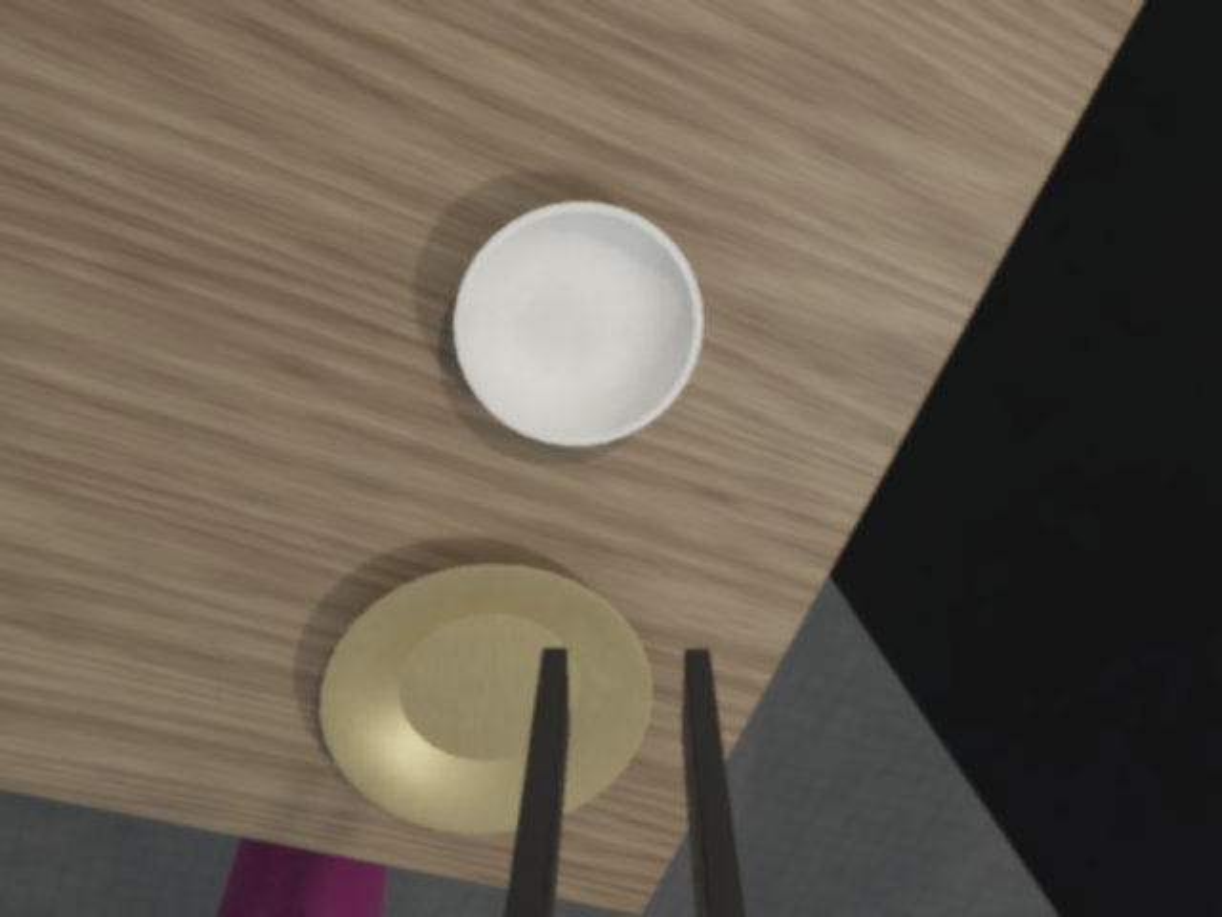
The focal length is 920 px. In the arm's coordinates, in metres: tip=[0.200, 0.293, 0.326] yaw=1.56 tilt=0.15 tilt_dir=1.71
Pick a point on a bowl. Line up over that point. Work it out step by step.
Bowl: at (579, 323)
Spot straight below the gripper: (541, 321)
Error right in the picture ≈ 0.015 m
Error up in the picture ≈ -0.002 m
Picture right, in the arm's axes = (cos(yaw), sin(yaw)) = (cos(1.56), sin(1.56)) = (0.011, 1.000)
Picture up, in the arm's axes = (-sin(yaw), cos(yaw)) = (-1.000, 0.011)
Move = error right · picture right + error up · picture up = 0.015 · (0.011, 1.000) + (-0.002) · (-1.000, 0.011) = (0.002, 0.015) m
Goal = tip + move = (0.200, 0.293) + (0.002, 0.015) = (0.202, 0.308) m
Distance to move = √(0.002² + 0.015²) = 0.015 m
Lined up before moving (within 0.02 m)? 0.015 < 0.02, so yes
